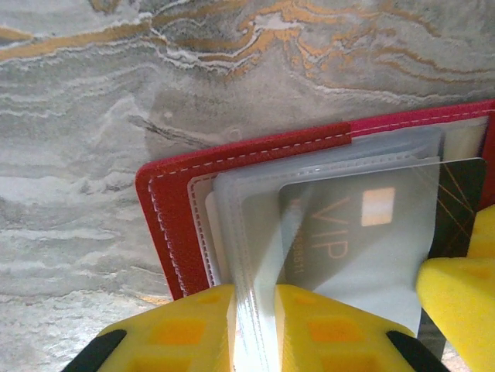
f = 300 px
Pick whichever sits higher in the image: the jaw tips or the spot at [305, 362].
the jaw tips
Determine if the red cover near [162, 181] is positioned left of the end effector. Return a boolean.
true
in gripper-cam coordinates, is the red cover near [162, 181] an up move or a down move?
up
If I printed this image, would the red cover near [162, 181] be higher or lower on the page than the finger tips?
higher
